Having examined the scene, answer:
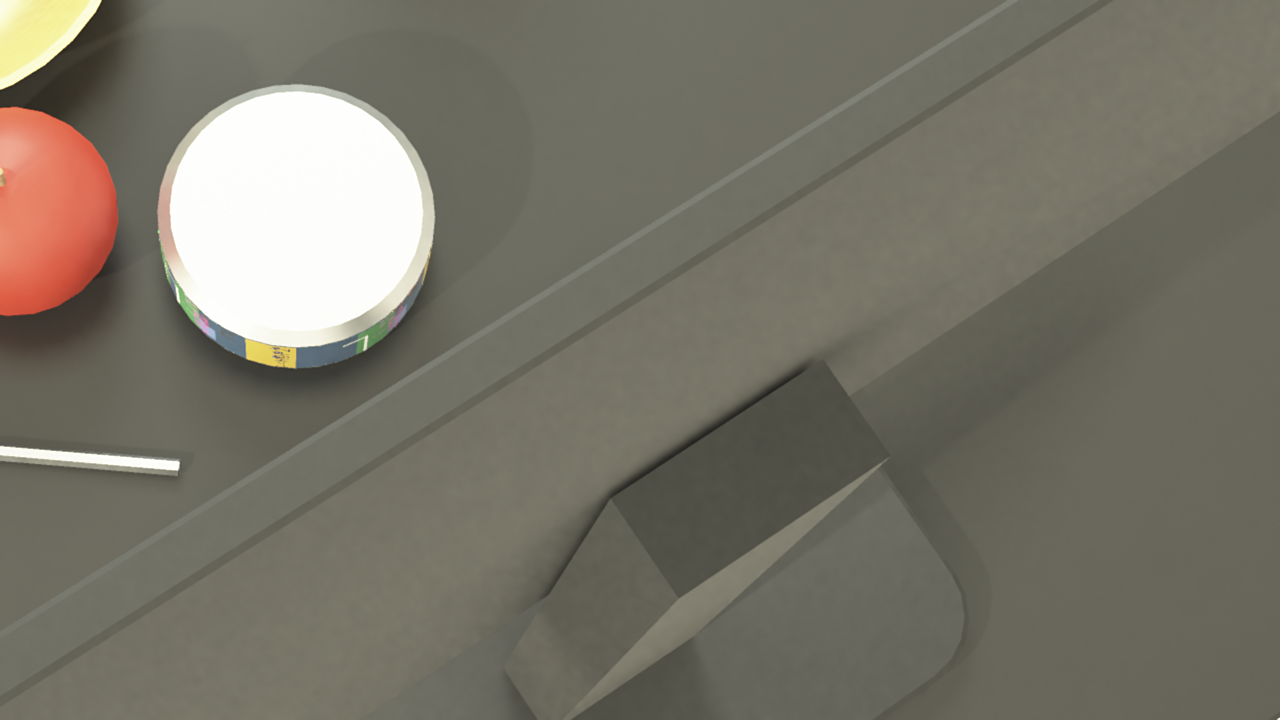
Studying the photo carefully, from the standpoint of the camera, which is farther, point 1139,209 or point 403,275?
point 1139,209

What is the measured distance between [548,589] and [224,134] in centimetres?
21.4

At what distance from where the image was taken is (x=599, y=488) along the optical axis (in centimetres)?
51.6

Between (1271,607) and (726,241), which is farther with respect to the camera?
(1271,607)

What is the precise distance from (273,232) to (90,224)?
55 mm

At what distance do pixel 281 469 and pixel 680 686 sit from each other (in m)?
0.482

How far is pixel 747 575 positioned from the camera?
63.7 cm

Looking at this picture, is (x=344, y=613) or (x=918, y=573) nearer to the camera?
(x=344, y=613)

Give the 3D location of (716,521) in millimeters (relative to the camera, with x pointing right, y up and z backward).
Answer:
(16, -33, -532)

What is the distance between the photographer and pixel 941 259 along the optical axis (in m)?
0.527

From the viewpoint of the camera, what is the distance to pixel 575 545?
594 millimetres

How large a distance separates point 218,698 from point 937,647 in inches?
16.02

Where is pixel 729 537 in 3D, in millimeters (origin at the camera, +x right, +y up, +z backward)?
(19, -37, -532)

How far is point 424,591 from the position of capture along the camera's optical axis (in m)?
0.487

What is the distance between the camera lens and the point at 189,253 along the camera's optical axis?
2.569ft

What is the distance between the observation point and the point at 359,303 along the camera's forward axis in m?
0.786

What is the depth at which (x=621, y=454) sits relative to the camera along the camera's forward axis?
19.12 inches
